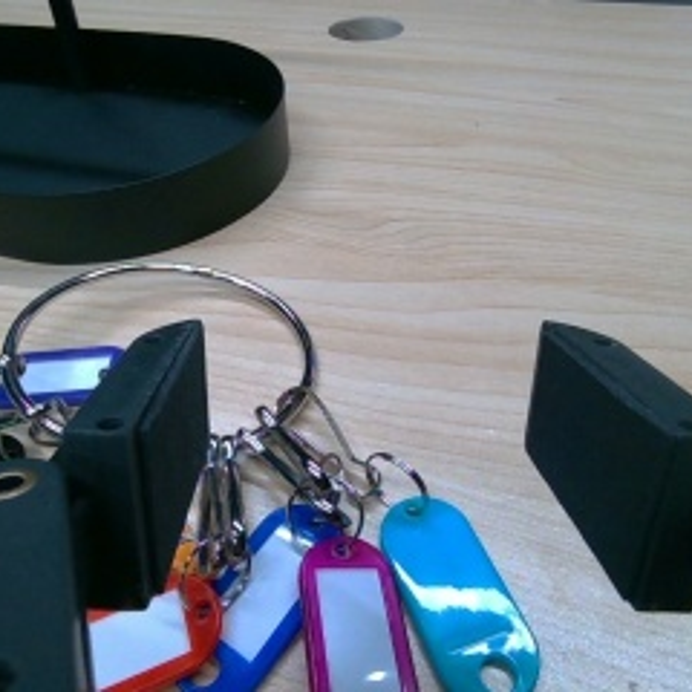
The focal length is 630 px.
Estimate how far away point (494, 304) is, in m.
0.207
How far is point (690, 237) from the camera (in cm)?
22.9
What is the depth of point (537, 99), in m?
0.320
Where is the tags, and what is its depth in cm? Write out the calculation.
Location: (436, 575)
Endpoints: (414, 624), (500, 578)
Apparent size = √((500 - 414)² + (624 - 578)²) = 98 px
Physical size ≈ 2.1 cm
Distance from the camera = focal length · physical size / apparent size = 630 · 2.1 / 98 = 13.5 cm
